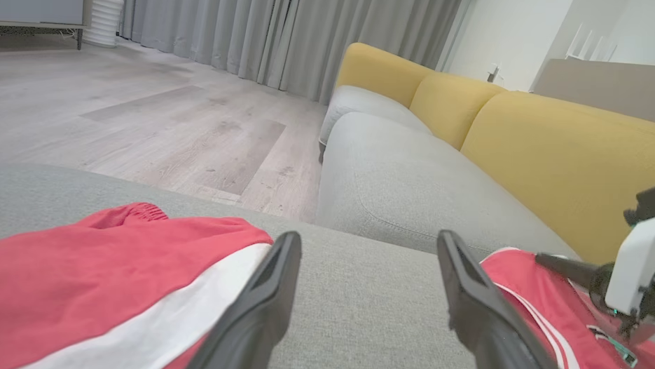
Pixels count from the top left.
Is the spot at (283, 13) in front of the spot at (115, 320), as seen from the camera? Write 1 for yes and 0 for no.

0

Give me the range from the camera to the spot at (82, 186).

35.2 cm

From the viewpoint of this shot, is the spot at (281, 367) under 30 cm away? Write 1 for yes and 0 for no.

1

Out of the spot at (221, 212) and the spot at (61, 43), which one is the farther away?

the spot at (61, 43)

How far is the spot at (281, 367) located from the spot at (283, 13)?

357.6 cm

